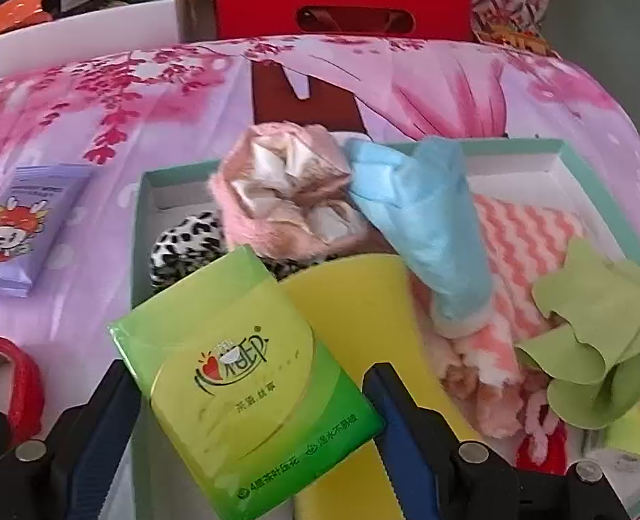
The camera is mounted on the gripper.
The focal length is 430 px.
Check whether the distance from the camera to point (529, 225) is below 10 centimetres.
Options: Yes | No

No

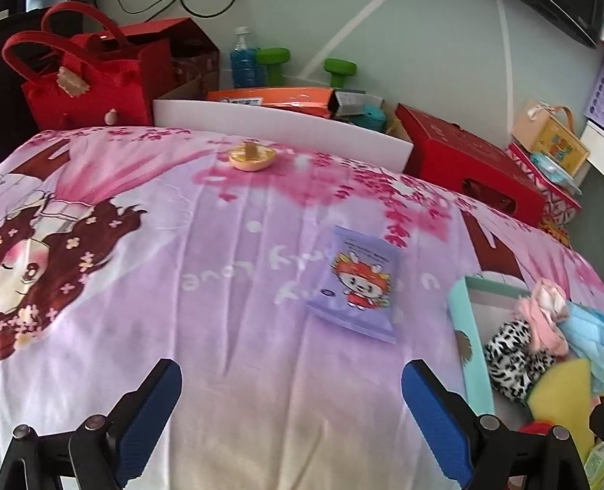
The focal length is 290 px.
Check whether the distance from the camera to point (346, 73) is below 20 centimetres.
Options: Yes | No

No

